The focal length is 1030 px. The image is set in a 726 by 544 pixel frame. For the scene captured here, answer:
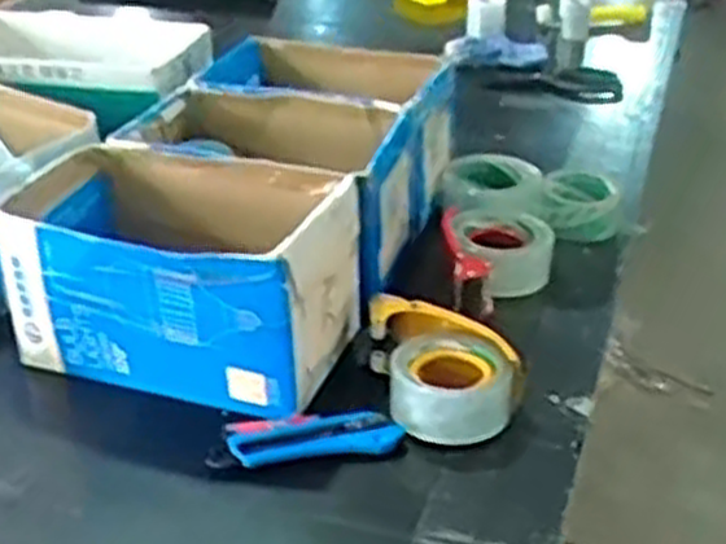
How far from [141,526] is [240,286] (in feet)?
0.65

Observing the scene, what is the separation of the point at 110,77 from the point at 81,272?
40.8 centimetres

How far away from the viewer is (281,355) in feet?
2.86

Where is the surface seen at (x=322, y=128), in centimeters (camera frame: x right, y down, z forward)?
(-4.7, -16.6, 120.2)

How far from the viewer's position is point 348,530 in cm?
78.1

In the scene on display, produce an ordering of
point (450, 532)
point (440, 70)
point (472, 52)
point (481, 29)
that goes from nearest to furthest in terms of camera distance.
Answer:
point (450, 532)
point (440, 70)
point (472, 52)
point (481, 29)

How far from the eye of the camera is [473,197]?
1.29 m

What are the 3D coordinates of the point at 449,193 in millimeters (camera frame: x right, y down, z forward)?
(108, -99, 1295)

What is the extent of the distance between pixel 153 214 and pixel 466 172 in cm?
42.9

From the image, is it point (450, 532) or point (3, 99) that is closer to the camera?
point (450, 532)

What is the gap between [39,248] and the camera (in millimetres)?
895

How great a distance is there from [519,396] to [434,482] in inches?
4.89

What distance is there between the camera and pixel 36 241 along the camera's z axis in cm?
89.4

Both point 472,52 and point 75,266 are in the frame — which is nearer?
point 75,266

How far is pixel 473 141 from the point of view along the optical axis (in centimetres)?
141.6

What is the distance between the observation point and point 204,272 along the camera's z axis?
0.83 meters

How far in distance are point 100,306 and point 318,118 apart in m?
0.40

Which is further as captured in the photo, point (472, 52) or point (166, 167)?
point (472, 52)

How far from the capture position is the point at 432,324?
950mm

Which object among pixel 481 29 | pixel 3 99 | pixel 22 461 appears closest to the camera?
pixel 22 461

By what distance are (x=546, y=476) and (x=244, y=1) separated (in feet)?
5.62

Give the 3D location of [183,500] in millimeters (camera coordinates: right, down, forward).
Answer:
(-137, 175, 796)

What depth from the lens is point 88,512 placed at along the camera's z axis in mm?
800
